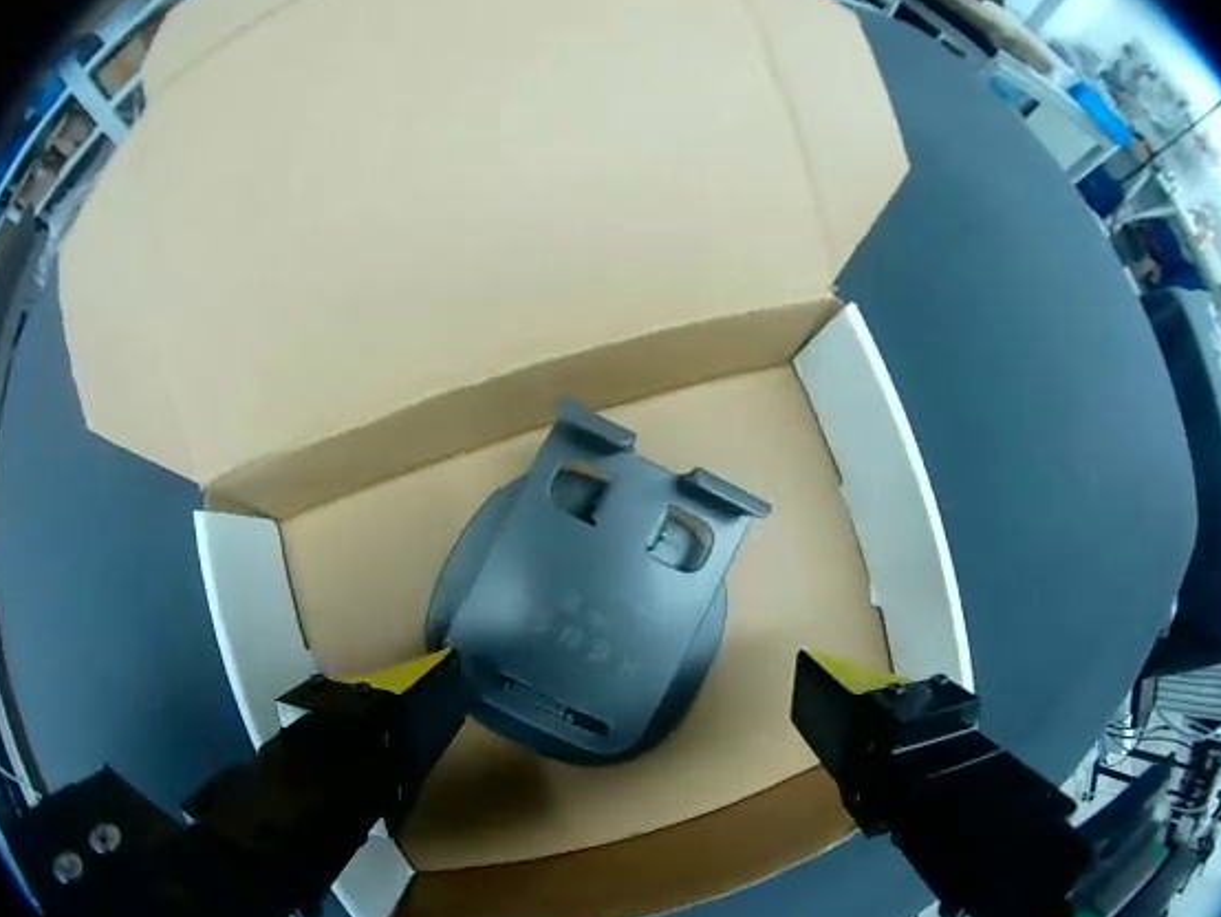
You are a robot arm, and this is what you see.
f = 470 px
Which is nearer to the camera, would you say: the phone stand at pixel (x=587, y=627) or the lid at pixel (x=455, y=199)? The lid is closer to the camera.
